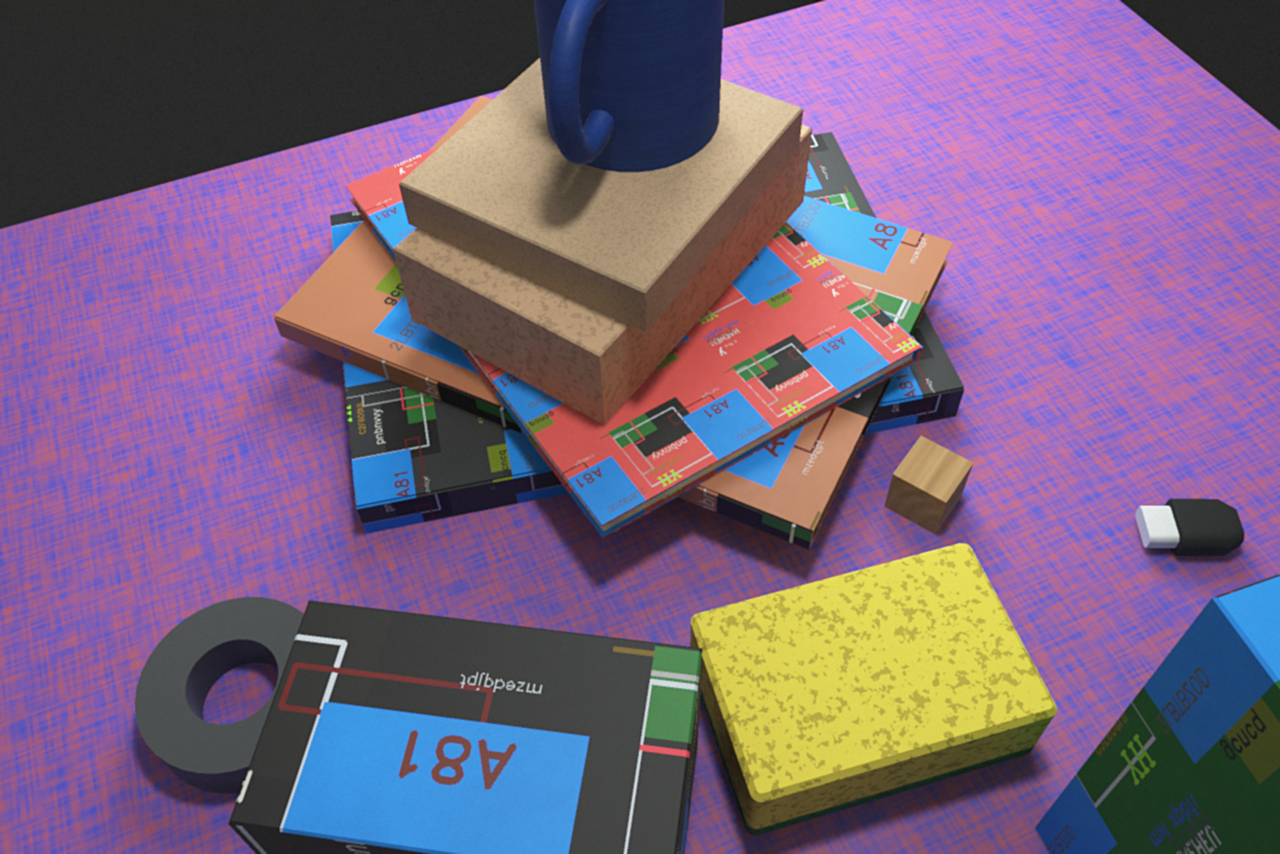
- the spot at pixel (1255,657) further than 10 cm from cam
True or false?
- true
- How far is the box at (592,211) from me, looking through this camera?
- about 41.6 cm
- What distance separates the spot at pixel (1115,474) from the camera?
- about 46.6 cm
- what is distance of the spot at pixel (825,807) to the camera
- about 37.7 cm
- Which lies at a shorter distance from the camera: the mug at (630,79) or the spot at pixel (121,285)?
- the mug at (630,79)
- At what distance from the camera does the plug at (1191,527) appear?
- about 43.4 cm
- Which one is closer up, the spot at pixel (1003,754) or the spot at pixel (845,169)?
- the spot at pixel (1003,754)
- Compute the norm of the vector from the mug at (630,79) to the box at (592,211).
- about 4.9 cm
